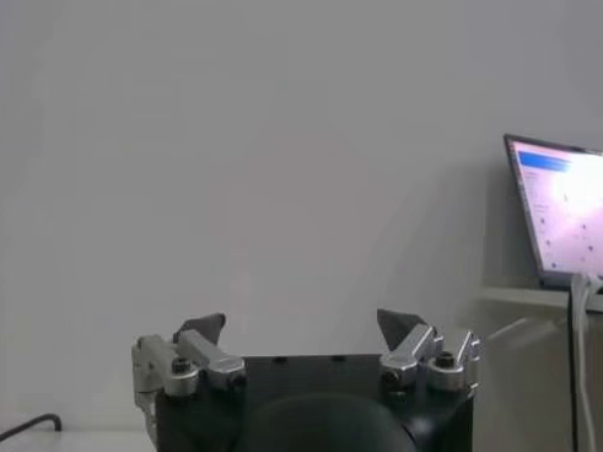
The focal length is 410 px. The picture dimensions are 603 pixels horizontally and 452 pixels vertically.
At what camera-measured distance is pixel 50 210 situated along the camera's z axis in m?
0.512

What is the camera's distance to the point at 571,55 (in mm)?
733

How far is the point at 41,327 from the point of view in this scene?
500 millimetres

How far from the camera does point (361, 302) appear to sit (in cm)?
60.1

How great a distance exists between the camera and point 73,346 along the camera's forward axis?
507 millimetres

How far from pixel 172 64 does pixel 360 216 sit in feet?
1.139

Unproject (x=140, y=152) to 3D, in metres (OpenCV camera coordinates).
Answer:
(-0.219, -0.099, 0.545)

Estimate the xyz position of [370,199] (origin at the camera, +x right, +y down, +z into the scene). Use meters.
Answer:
(0.105, -0.040, 0.623)

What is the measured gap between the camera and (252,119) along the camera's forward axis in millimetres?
588

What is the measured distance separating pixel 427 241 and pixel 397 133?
176 millimetres

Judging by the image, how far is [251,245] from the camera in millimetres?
573

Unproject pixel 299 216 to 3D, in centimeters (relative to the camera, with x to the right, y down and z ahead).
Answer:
(-0.4, -1.3, 59.4)

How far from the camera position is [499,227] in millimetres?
666

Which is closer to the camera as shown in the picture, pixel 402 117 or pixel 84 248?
pixel 84 248

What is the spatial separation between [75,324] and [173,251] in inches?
6.09

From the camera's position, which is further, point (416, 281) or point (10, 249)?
point (416, 281)

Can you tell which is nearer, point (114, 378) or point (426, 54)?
point (114, 378)

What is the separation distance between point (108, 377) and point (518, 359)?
612 mm

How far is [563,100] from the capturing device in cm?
72.0

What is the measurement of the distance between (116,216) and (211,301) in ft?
0.561

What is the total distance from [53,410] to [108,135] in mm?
360
